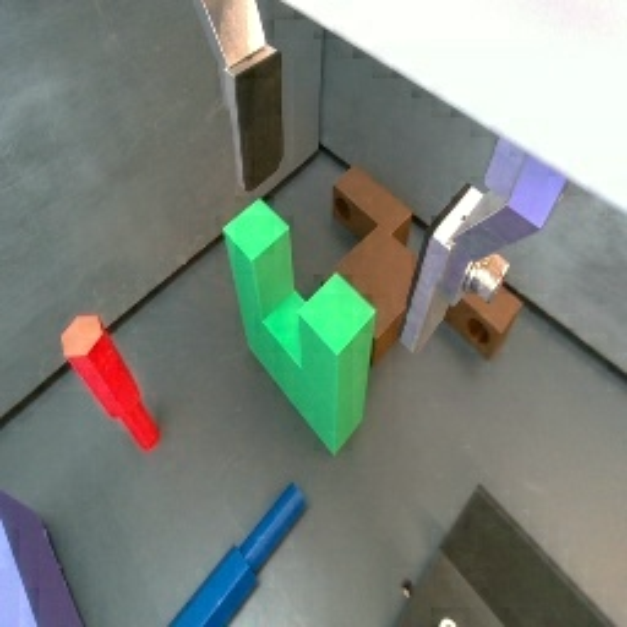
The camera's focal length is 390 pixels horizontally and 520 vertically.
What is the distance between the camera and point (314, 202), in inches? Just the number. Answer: 15.7
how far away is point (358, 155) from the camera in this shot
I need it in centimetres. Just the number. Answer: 40.2
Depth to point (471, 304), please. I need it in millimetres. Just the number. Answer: 292
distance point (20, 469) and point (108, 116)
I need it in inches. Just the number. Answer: 8.6
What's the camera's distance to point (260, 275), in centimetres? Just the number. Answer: 23.8
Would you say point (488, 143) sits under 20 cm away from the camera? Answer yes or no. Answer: no
